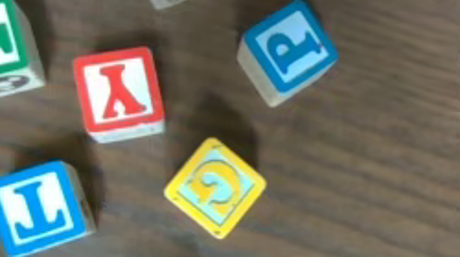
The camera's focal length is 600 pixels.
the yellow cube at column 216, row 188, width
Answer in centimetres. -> 3.0 centimeters
